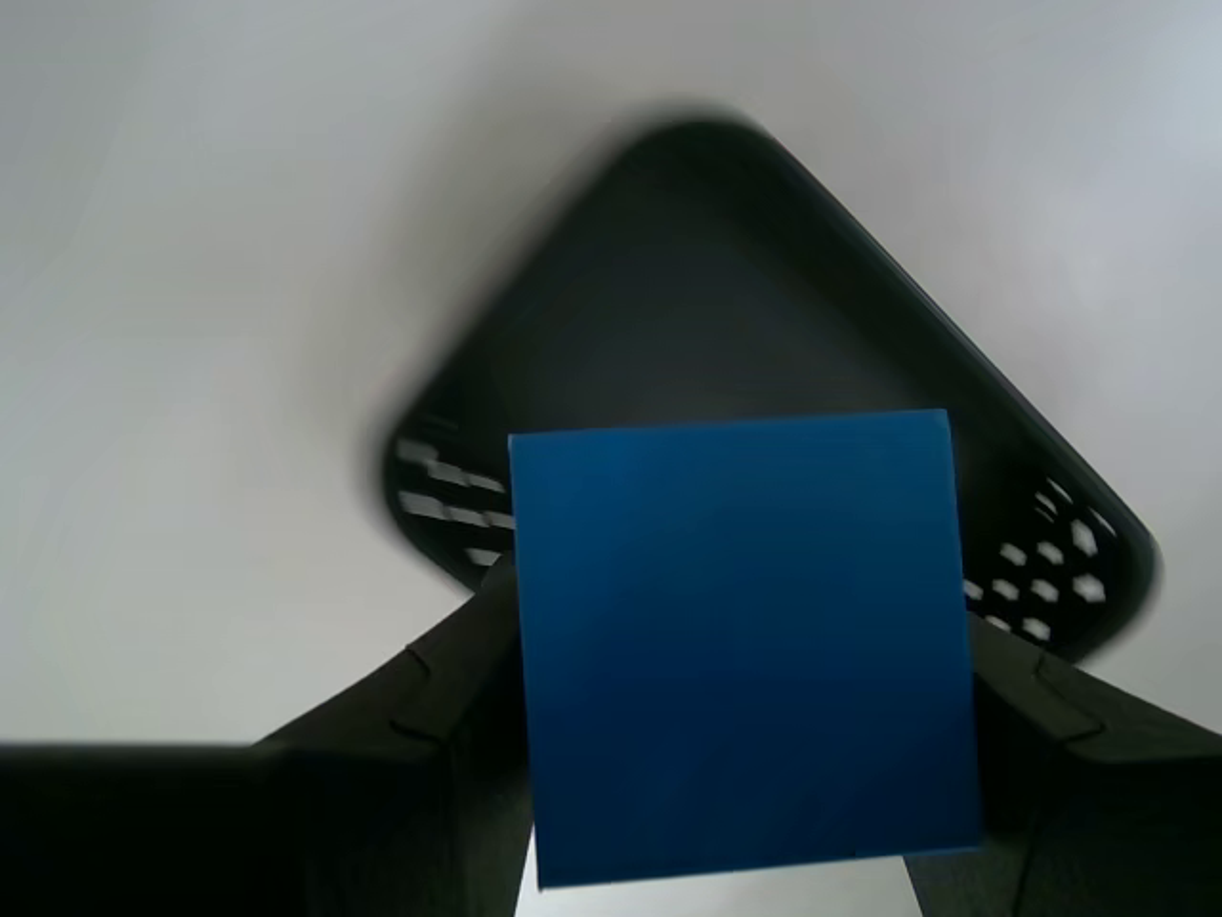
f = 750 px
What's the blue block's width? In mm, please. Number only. 41
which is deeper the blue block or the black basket black basket
